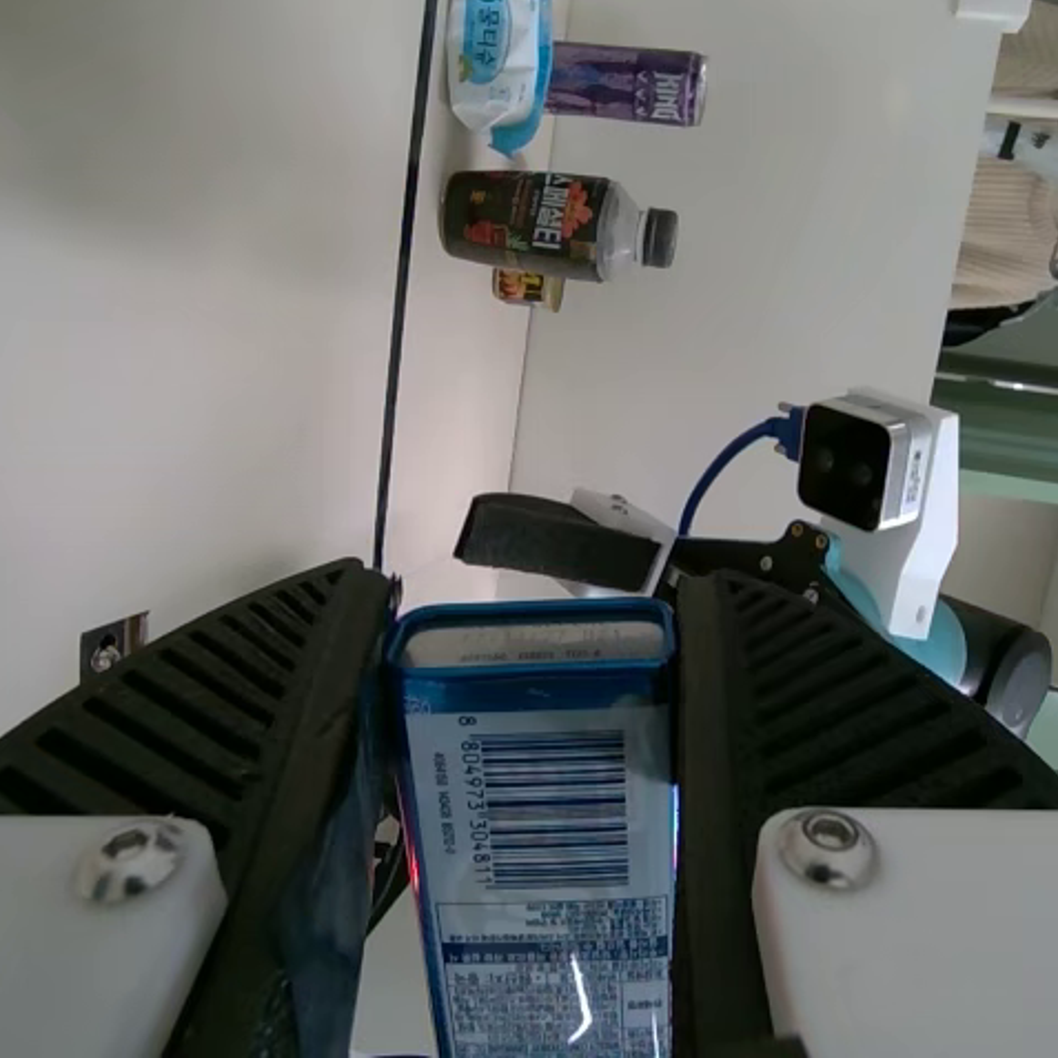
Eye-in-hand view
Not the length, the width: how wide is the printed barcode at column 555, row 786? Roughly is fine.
The true width of the printed barcode at column 555, row 786 is 2 centimetres.

